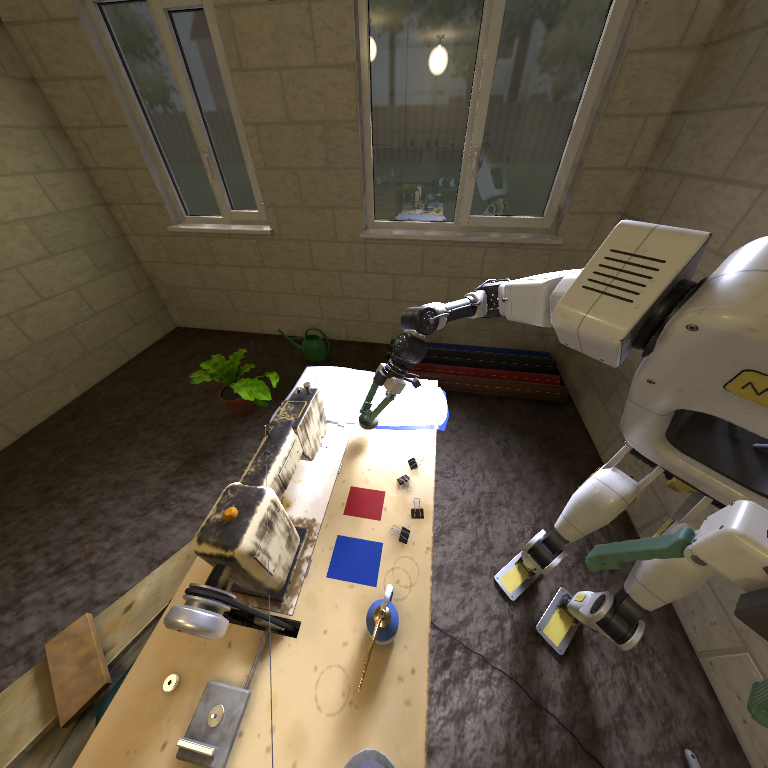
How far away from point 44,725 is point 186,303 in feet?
9.623

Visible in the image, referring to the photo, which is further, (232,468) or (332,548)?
(232,468)

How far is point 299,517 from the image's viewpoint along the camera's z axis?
2.357 ft

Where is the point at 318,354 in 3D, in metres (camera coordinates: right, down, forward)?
(-0.581, -0.261, 2.445)

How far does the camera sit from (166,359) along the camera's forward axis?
2535 mm

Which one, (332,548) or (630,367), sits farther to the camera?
(630,367)

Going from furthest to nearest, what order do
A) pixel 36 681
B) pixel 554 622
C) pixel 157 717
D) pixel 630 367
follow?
pixel 630 367 → pixel 554 622 → pixel 36 681 → pixel 157 717

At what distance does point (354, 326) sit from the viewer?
2618 mm

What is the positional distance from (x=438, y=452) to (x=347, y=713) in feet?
4.436

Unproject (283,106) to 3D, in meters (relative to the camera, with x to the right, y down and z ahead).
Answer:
(-0.611, -1.686, 1.676)

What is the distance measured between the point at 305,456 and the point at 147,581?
24.92 inches

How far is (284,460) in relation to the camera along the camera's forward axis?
0.582 m

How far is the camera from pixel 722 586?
3.271 ft

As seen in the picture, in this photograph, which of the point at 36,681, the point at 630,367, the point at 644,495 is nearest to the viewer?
the point at 36,681

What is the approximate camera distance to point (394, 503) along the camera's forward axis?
2.439 feet

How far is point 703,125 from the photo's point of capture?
49.34 inches

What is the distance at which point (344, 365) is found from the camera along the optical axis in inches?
96.05

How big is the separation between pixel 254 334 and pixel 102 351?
117.8 cm

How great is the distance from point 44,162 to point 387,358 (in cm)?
270.3

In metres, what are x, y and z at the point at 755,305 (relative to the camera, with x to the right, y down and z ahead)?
(0.435, -0.092, 0.323)

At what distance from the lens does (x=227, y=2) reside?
1.443 m

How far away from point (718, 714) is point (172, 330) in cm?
428.0

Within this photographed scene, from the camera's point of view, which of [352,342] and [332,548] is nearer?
[332,548]
